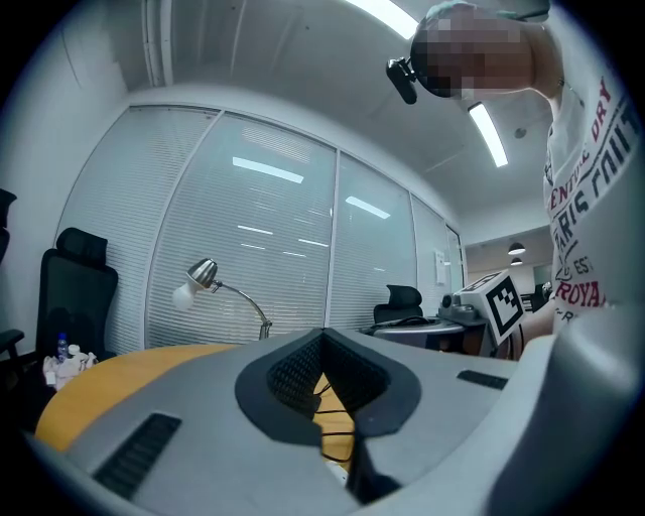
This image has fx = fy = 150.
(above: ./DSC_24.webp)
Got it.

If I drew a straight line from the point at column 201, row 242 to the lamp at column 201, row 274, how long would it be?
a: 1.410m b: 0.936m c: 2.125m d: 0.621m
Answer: d: 0.621m
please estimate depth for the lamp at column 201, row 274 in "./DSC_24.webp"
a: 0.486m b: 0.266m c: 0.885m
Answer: b: 0.266m
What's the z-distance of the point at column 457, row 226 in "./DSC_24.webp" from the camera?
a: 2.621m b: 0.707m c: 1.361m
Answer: a: 2.621m
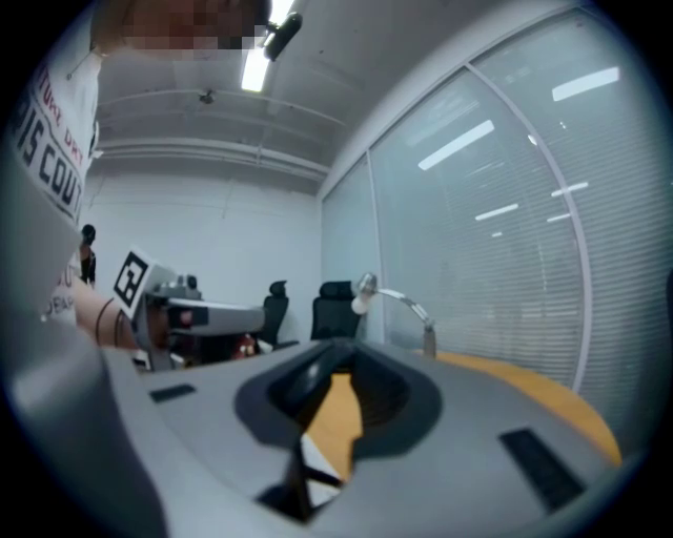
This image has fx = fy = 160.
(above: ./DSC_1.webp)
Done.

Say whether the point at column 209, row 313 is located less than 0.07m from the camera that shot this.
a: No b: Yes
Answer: a: No
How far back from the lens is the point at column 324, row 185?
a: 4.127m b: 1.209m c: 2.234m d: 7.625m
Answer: c: 2.234m
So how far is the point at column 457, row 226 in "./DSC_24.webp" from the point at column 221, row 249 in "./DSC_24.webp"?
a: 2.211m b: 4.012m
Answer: b: 4.012m
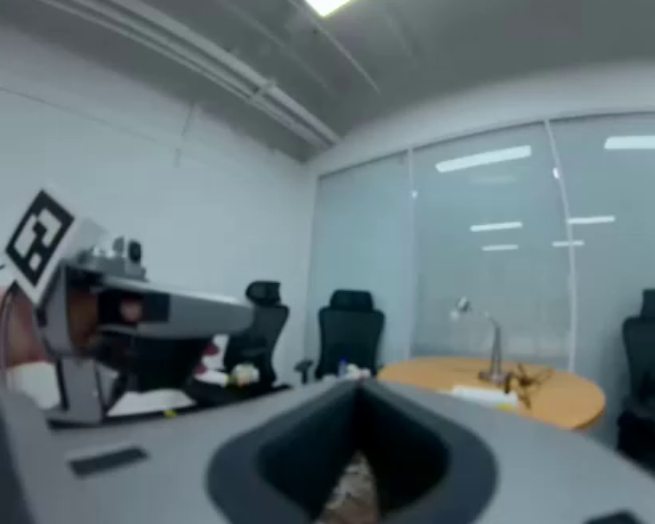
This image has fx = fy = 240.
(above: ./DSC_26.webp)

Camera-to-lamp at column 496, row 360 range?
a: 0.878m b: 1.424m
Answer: a: 0.878m
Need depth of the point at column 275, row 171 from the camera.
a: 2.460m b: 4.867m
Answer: a: 2.460m
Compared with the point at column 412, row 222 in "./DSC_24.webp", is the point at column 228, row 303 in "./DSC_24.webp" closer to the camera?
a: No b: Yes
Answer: b: Yes
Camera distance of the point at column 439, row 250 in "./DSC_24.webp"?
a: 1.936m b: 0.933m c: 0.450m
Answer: a: 1.936m
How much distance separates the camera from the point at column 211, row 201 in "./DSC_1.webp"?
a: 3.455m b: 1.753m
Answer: b: 1.753m
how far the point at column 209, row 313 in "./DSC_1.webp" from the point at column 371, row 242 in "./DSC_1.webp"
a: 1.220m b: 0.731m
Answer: a: 1.220m
